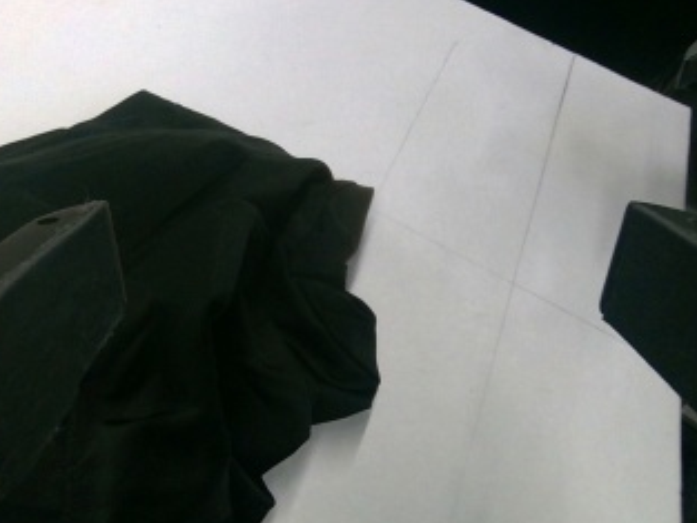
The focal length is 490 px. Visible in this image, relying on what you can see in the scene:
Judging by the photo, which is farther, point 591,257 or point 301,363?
point 591,257

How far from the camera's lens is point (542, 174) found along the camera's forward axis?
0.33 m

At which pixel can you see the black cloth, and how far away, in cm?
(228, 272), 12.7 cm

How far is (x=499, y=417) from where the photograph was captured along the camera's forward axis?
237 mm

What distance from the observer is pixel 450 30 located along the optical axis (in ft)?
1.27

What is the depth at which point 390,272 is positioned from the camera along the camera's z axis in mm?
261

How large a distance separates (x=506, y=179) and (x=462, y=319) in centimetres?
11.4

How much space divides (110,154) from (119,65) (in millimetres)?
144

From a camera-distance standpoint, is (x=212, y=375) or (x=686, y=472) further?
(x=686, y=472)

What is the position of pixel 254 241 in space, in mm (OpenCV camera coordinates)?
(-35, -8, 181)

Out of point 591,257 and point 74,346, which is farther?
point 591,257

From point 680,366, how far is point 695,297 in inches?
0.45

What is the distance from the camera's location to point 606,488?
0.23 meters

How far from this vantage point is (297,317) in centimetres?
19.3

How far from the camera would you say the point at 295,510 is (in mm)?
193

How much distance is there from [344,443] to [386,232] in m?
0.12

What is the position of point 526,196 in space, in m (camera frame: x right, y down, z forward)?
(0.115, -0.042, 0.318)

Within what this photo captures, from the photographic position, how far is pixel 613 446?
246mm
